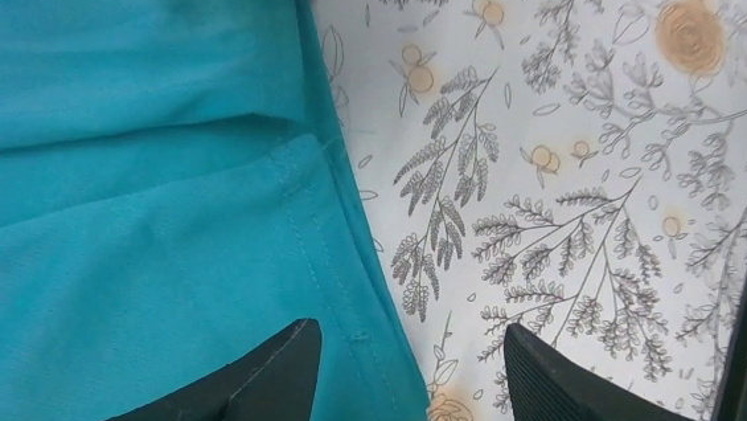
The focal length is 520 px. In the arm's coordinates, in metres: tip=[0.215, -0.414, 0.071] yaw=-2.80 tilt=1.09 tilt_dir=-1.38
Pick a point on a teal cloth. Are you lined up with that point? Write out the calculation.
Teal cloth: at (183, 213)
Where the gripper would land if it went straight down: (378, 340)
Gap right in the picture: about -0.069 m
Gap up in the picture: about 0.042 m
Picture right, in the arm's axes = (cos(yaw), sin(yaw)) = (cos(-2.80), sin(-2.80)) = (-0.942, -0.335)
Picture up, in the arm's axes = (-sin(yaw), cos(yaw)) = (0.335, -0.942)
Move = gap right * picture right + gap up * picture up = -0.069 * (-0.942, -0.335) + 0.042 * (0.335, -0.942) = (0.079, -0.016) m
Target = tip + move = (0.215, -0.414) + (0.079, -0.016) = (0.294, -0.430) m
Length of the move = sqrt(0.079^2 + (-0.016)^2) = 0.081 m
Lined up (within 0.02 m)? 0.081 >= 0.02, so no
